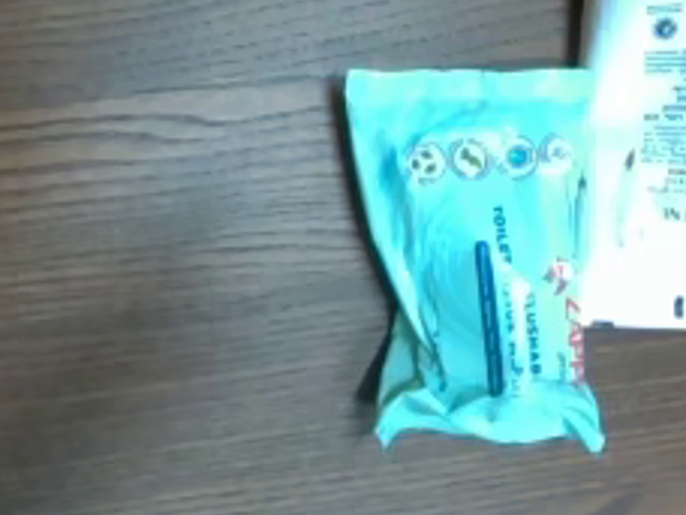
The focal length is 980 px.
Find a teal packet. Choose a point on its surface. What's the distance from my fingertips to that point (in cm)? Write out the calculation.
Where the fingertips would meet: at (206, 487), depth ≈ 9.5 cm
Teal packet: at (467, 137), depth ≈ 32.4 cm
Forward = object depth - fingertip depth = 32.4 - 9.5 = 22.9 cm
Right of the fingertips ≈ 8.4 cm
Down from the fingertips ≈ -3.5 cm
Straight-line distance = √(forward² + right² + down²) = √(22.9² + 8.4² + (-3.5)²) = 24.6 cm
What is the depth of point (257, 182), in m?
0.338
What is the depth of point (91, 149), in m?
0.332
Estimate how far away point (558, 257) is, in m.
0.320
